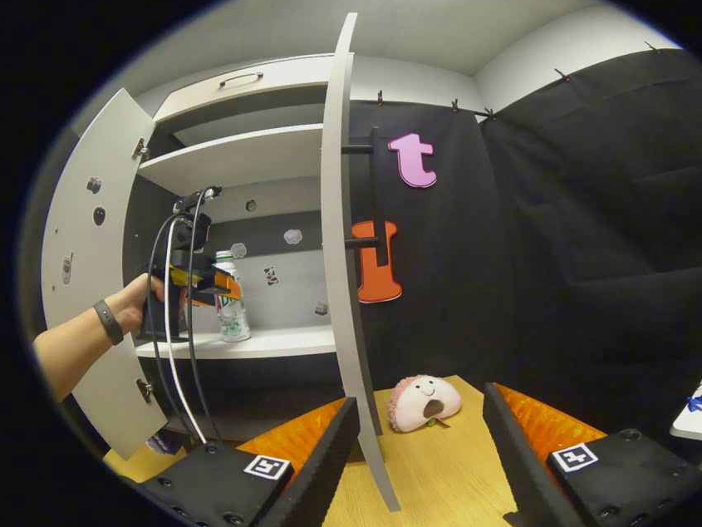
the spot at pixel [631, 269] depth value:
45.8 cm
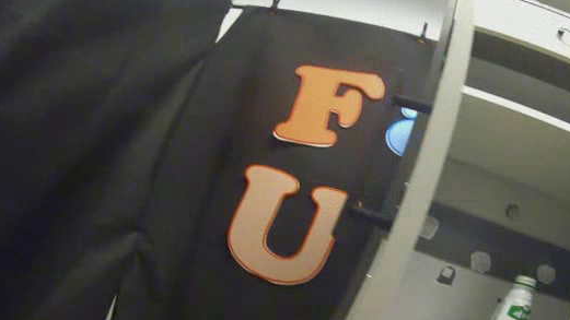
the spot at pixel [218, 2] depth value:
109.0 cm
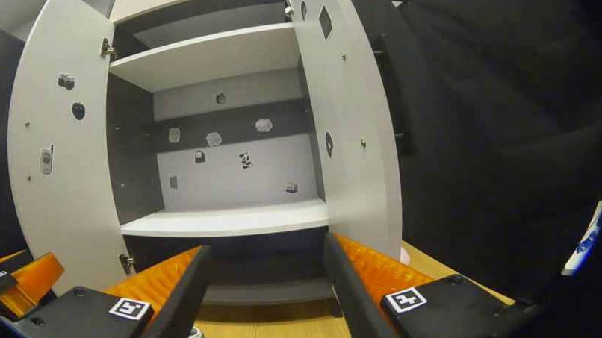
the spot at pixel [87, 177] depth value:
33.0 cm
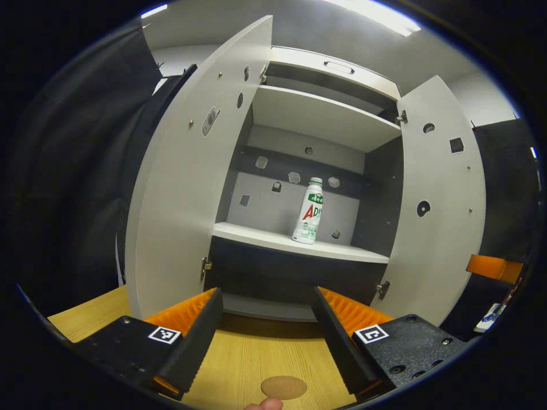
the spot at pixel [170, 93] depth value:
80.9 cm
